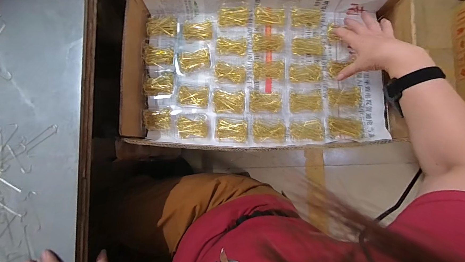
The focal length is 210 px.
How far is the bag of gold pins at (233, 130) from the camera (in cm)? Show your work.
Edges: (215, 130), (247, 130)
True size: about 7.3 cm
Size in the image = 247 - 215 = 32 px
Depth = focal length * true size / size in the image = 210 * 7.3 / 32 = 47.9 cm
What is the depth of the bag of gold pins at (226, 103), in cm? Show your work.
Edges: (212, 101), (244, 101)
True size: about 7.4 cm
Size in the image = 244 - 212 = 32 px
Depth = focal length * true size / size in the image = 210 * 7.4 / 32 = 48.6 cm
